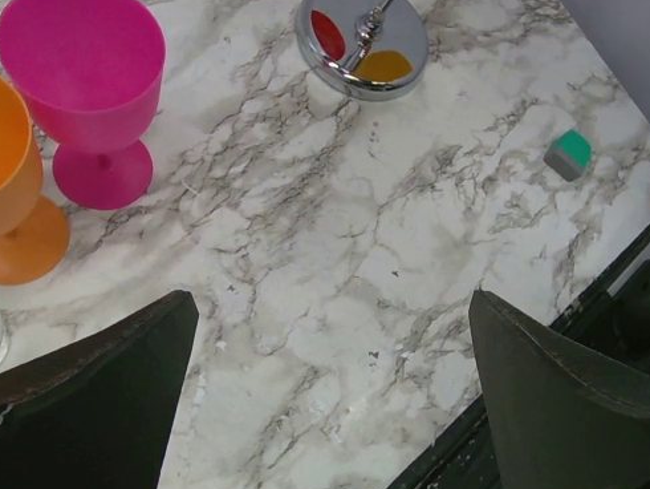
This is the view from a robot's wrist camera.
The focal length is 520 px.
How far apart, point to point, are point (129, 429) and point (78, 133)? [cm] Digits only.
24.0
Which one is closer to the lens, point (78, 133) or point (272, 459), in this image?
point (78, 133)
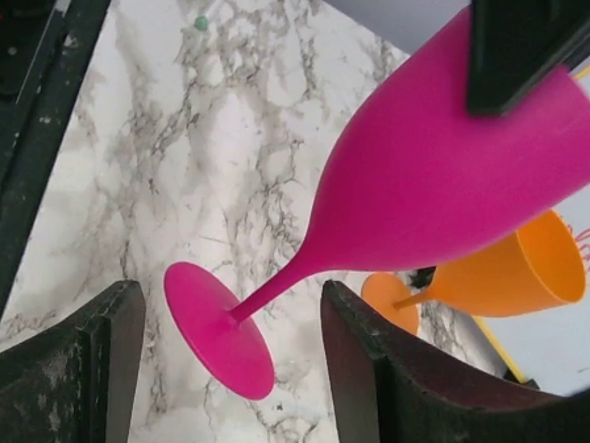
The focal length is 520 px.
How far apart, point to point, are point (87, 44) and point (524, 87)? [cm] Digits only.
38.2
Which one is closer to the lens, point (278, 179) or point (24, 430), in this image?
point (24, 430)
